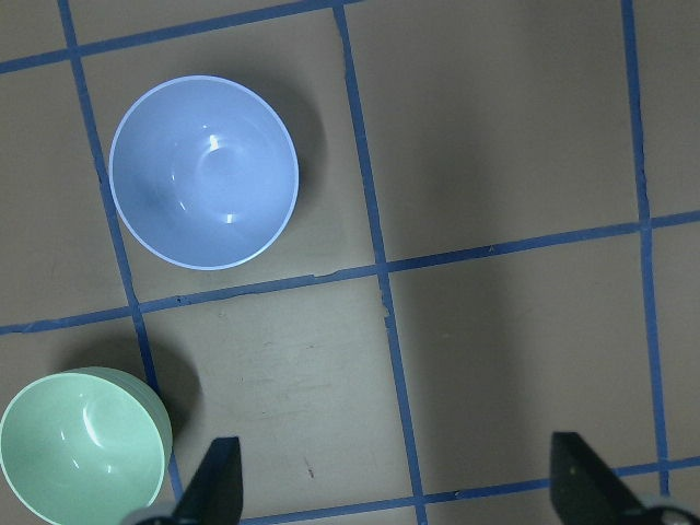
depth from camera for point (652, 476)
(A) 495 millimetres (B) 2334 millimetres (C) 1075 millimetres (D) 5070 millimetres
(A) 495 millimetres
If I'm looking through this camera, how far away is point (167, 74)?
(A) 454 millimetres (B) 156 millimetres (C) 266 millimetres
(A) 454 millimetres
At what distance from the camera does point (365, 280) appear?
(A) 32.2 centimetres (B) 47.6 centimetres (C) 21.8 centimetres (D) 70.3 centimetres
(B) 47.6 centimetres
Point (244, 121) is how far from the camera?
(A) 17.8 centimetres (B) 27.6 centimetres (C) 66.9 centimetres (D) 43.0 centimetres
(D) 43.0 centimetres
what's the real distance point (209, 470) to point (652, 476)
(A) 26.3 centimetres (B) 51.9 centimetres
(B) 51.9 centimetres
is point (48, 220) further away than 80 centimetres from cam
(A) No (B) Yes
(A) No
